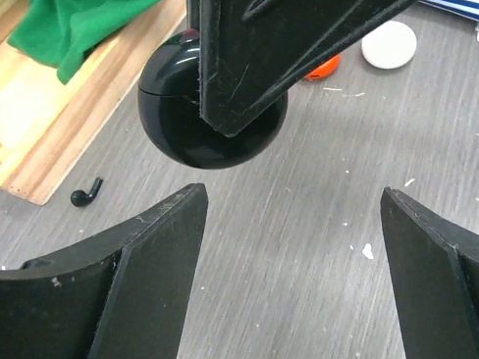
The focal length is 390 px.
- What is the Euclidean distance from the gripper fingertips to the black earbud near x=79, y=199, in meters? Format: JSON
- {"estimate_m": 0.277}
